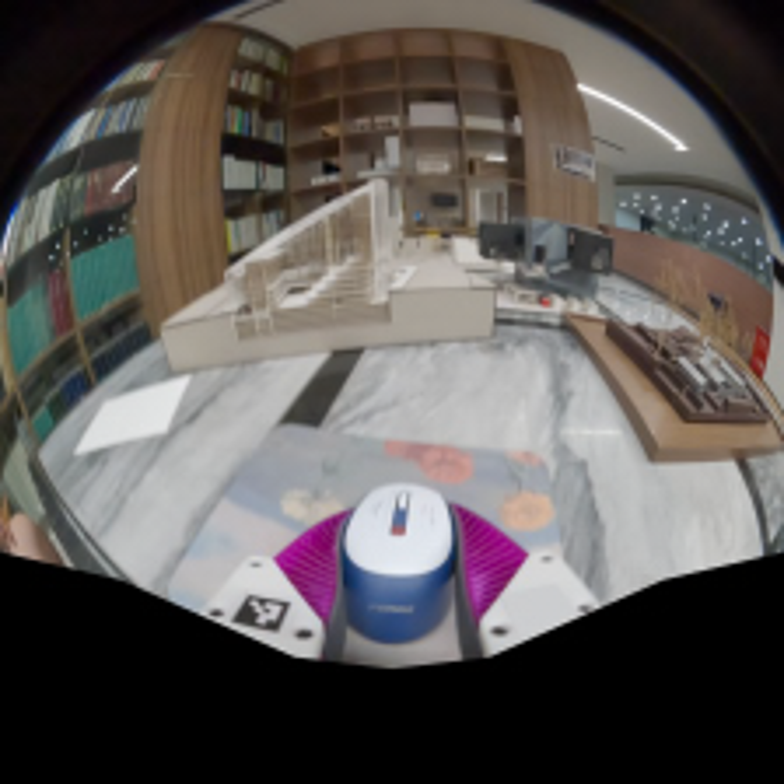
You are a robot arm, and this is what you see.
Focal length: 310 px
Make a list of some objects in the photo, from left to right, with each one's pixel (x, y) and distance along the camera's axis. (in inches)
1. floral placemat: [299, 477]; 9.4 in
2. white architectural model: [334, 267]; 17.9 in
3. black computer monitor: [495, 239]; 25.7 in
4. black computer monitor: [589, 250]; 19.9 in

